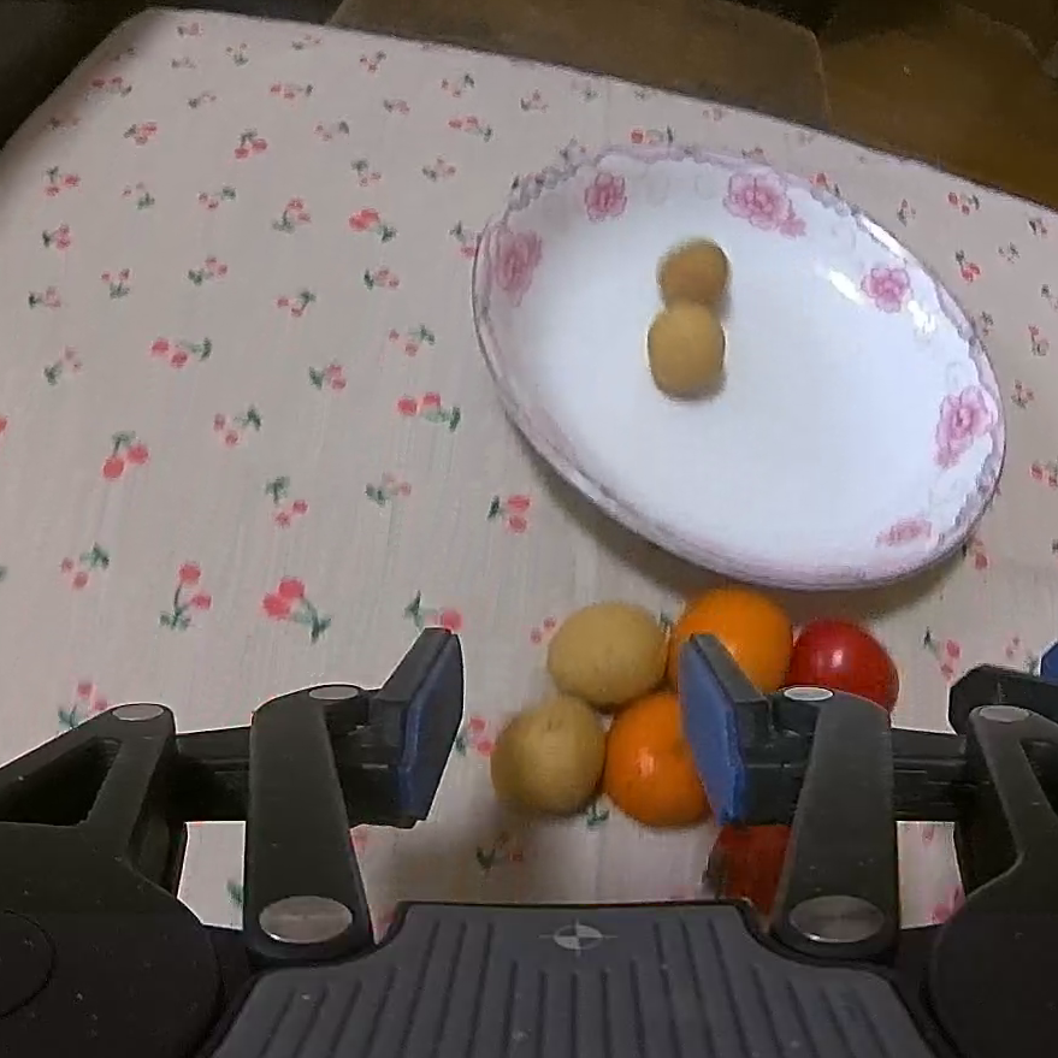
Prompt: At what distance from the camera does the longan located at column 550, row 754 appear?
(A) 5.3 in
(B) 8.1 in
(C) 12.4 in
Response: B

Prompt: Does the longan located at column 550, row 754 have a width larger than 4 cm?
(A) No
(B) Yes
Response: A

